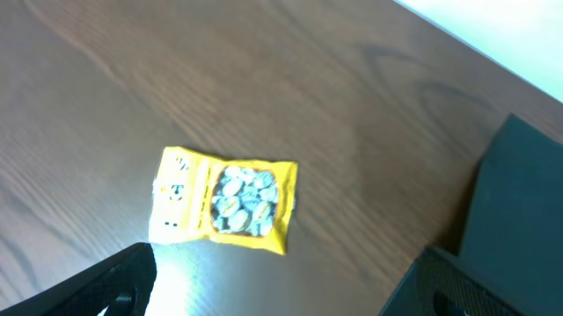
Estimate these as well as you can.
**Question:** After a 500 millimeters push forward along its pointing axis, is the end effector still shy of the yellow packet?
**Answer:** No

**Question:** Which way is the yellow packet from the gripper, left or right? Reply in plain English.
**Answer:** To reach the yellow packet, the hand has to go left.

